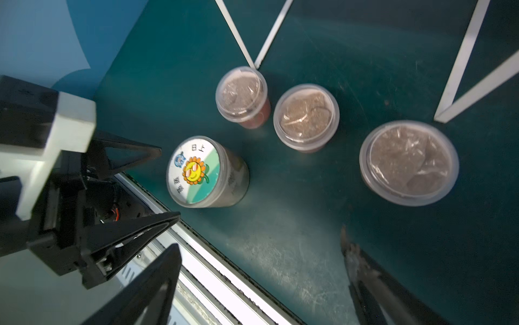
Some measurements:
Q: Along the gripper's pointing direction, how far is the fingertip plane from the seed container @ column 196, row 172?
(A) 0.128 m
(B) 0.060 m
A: (A)
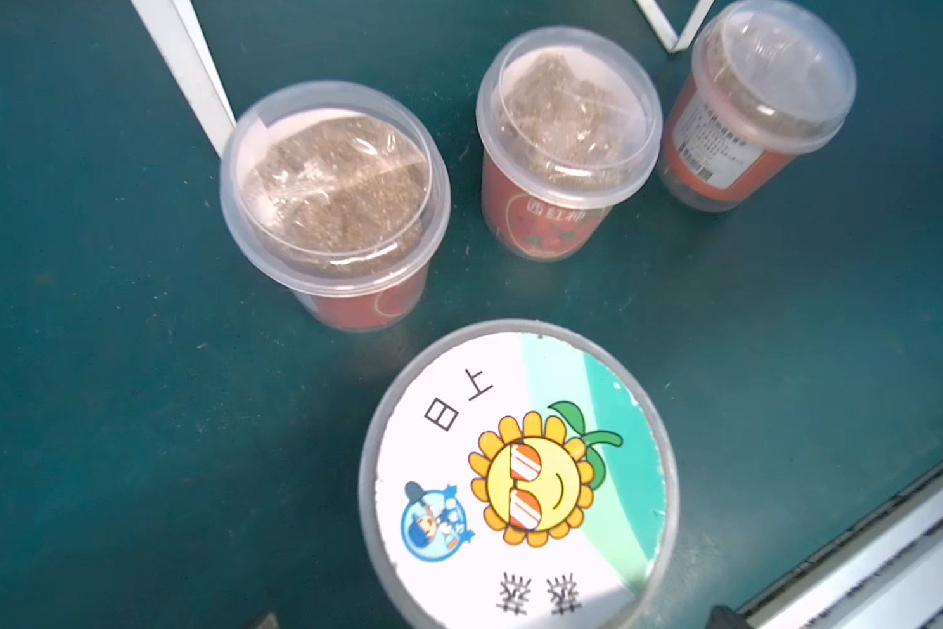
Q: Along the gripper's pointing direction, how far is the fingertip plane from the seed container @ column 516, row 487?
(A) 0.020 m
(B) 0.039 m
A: (A)
